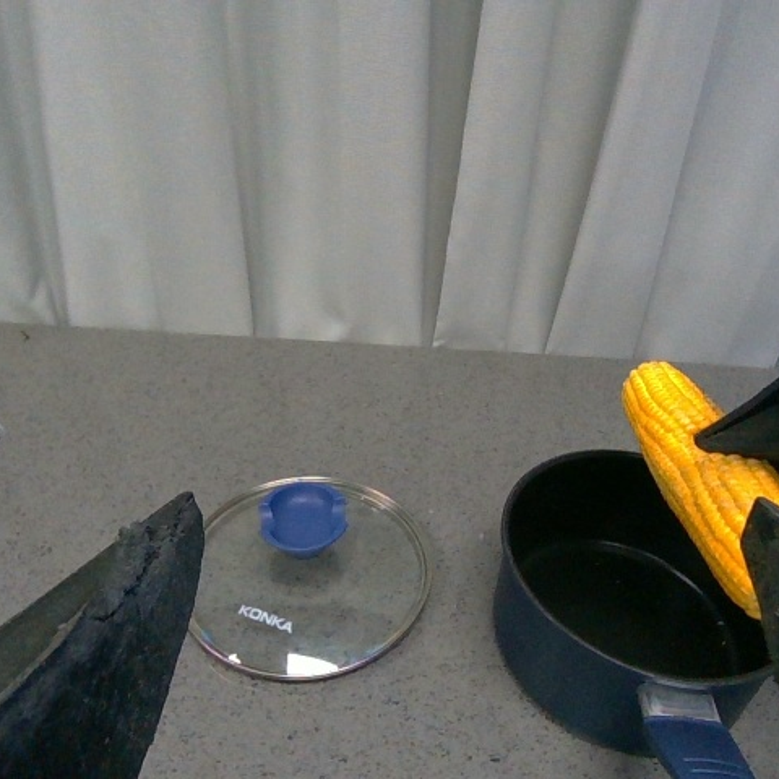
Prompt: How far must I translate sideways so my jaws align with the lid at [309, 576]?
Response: 3.1 inches left

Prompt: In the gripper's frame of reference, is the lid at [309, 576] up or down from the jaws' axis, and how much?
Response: 10.2 inches down

